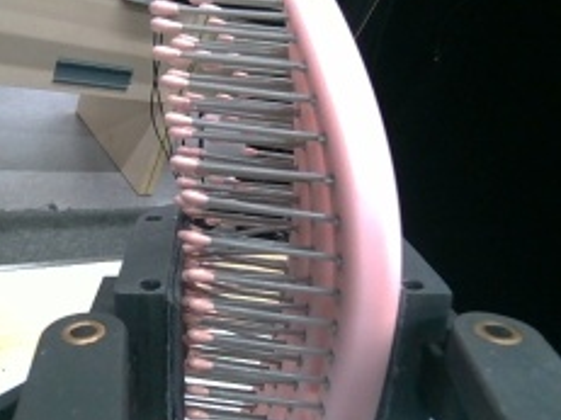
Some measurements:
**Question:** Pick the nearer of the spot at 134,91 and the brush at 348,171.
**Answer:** The brush at 348,171.

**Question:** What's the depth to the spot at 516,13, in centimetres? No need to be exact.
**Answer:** Approx. 122 centimetres.

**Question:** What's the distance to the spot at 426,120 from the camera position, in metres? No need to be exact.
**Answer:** Approx. 1.39 metres.

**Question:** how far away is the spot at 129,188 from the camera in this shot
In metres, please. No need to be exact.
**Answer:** Approx. 1.70 metres.

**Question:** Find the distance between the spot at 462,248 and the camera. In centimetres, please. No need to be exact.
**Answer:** Approx. 131 centimetres.

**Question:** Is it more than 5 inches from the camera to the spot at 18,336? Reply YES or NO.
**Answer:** YES.

